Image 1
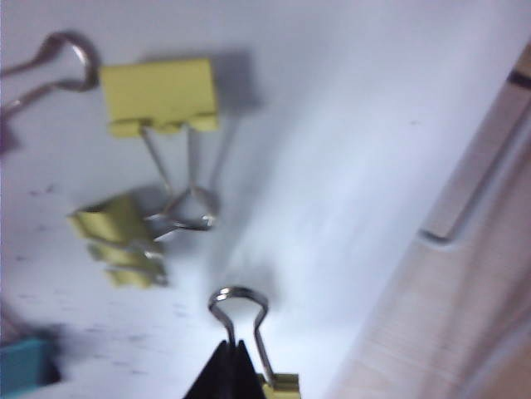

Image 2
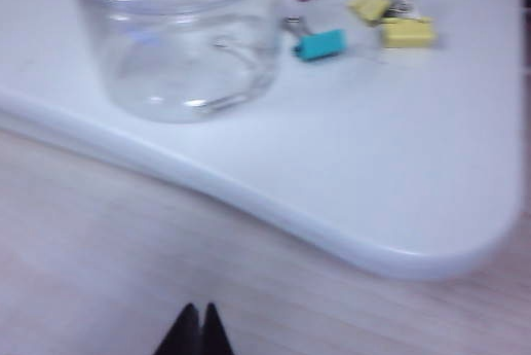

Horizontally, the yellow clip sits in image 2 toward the right.
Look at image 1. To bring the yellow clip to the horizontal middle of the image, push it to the right.
